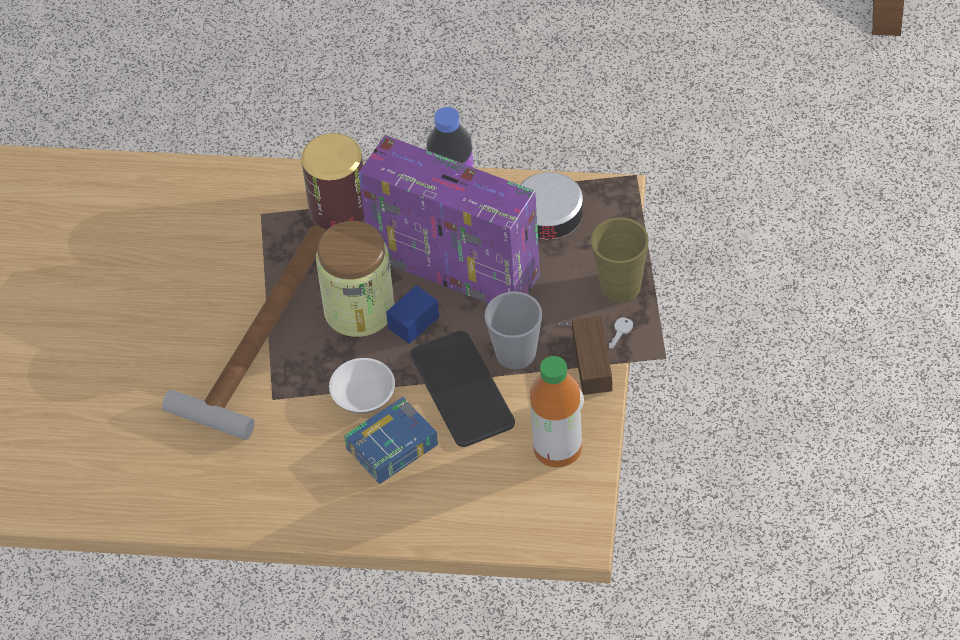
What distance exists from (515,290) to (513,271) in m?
0.040

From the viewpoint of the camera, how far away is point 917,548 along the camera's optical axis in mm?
4351

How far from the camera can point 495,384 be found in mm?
3535

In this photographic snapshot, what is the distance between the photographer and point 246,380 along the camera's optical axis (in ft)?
11.702

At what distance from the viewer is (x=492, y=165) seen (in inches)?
189.86

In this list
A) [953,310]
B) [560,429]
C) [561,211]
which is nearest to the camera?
[560,429]

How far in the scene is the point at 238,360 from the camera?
11.656 feet

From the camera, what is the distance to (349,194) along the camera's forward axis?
3639 mm

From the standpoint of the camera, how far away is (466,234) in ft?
11.561

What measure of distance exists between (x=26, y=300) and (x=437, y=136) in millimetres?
545

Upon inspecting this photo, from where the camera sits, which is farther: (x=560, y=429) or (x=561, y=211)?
(x=561, y=211)

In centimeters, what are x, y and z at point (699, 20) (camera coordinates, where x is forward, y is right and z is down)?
(498.7, 36.8, -50.2)

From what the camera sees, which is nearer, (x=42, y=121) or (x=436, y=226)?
(x=436, y=226)

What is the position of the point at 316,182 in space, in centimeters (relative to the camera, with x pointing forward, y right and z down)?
(361.9, -19.9, -16.7)

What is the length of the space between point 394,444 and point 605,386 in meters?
0.263

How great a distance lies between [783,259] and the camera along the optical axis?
4.679 meters

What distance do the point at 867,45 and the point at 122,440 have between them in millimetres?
1868
